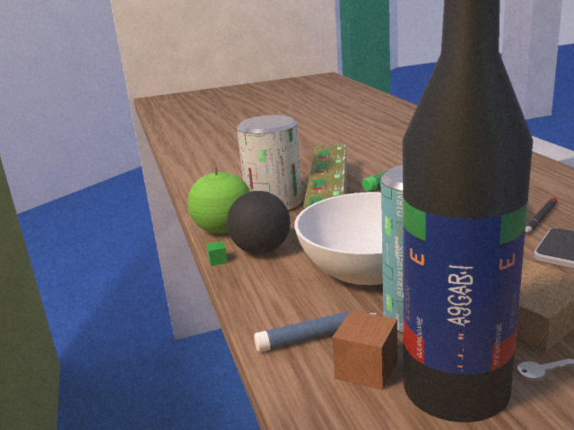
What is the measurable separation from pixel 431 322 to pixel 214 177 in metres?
0.370

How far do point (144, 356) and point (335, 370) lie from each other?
4.438 ft

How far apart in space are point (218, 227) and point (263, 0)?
0.972 metres

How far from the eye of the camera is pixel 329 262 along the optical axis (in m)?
0.533

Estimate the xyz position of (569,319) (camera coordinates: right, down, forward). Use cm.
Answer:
(22.5, 8.3, 46.6)

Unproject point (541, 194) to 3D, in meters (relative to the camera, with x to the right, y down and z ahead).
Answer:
(0.318, -0.025, 0.732)

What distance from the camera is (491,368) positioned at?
14.91 inches

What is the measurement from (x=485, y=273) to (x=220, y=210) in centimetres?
37.2

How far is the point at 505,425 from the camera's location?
1.276 ft

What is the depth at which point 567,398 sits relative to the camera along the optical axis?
15.99 inches

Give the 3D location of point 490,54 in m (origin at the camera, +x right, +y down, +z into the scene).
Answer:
(0.111, -0.088, 0.321)

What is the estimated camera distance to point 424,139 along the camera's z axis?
0.336 m

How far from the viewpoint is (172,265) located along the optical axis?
166.5 cm

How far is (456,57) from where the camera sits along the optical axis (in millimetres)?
324

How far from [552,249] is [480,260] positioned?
284 mm

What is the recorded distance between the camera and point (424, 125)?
0.337 meters

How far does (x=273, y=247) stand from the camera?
0.626 m
